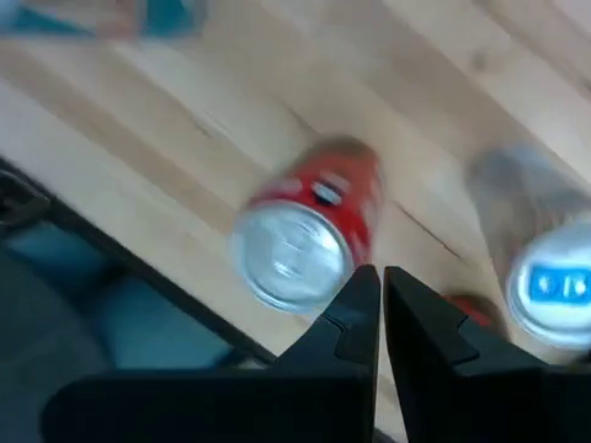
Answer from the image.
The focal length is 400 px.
1. Where along the depth axis is the slim can at pixel (307, 222), counting from the camera (m)?
The depth is 0.171 m.
2. What's the straight-line gap from fingertip to the silver can at pixel (578, 271) (m)?
The fingertips are 0.081 m from the silver can at pixel (578, 271).
3. Give me the side offset to the slim can at pixel (307, 222), measured from the fingertips. Answer in m.
Approximately 0.028 m to the left.
